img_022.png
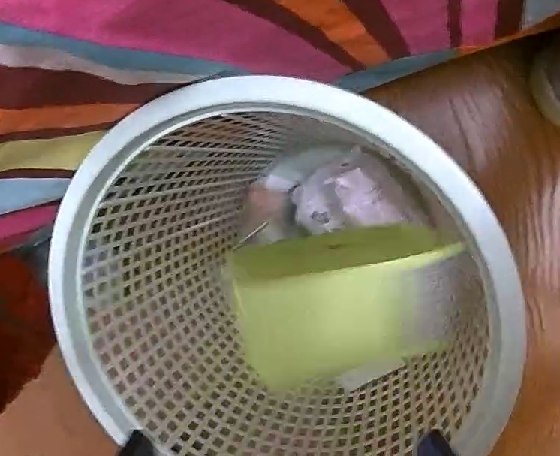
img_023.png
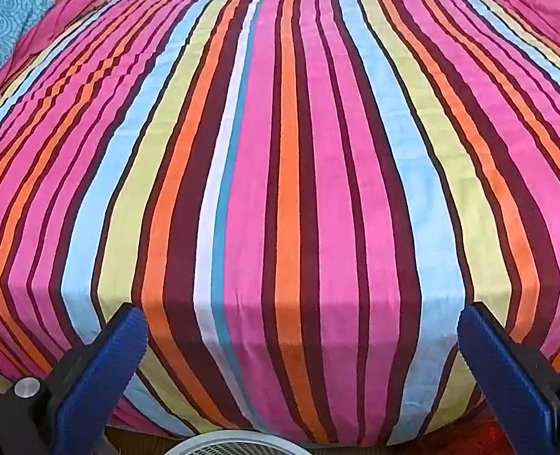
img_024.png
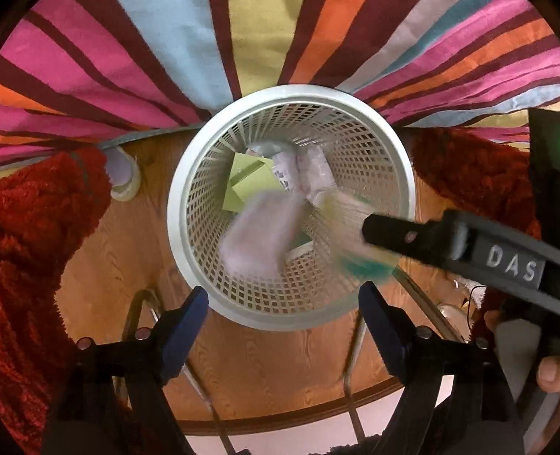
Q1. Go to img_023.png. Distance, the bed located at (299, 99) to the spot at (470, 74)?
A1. 21.7 cm.

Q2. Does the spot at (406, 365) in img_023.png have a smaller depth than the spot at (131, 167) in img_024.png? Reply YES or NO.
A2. YES.

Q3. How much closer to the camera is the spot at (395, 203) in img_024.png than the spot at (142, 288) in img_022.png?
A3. 6.5 cm.

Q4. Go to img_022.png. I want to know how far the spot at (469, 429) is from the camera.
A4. 19.2 cm.

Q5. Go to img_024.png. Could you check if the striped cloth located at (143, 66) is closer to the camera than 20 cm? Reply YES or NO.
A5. YES.

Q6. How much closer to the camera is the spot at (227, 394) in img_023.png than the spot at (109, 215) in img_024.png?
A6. 5.8 cm.

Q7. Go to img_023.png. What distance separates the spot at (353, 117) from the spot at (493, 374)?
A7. 30.4 cm.

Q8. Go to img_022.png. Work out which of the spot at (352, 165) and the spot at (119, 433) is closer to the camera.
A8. The spot at (119, 433).

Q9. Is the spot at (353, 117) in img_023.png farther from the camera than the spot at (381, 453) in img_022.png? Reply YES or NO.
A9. YES.

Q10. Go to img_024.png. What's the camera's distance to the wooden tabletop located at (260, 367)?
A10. 54.5 cm.

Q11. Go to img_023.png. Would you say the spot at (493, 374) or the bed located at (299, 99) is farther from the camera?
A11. The bed located at (299, 99).

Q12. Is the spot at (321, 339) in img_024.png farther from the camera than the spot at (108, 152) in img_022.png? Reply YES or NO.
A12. YES.

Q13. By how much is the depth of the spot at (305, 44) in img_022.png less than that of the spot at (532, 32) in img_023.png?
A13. 31.9 cm.

